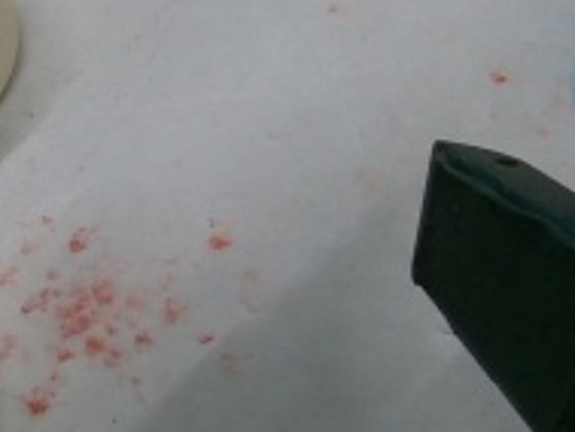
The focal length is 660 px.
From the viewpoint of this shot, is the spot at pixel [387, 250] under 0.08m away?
nope
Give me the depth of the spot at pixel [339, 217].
about 0.140m
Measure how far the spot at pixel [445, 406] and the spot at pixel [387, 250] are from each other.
about 0.031m
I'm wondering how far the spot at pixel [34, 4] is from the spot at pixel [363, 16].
about 0.091m
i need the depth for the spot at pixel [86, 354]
about 0.132m
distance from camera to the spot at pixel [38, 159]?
about 0.155m
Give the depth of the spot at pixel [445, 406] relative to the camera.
about 0.122m
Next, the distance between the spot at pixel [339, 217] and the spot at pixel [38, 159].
about 0.074m
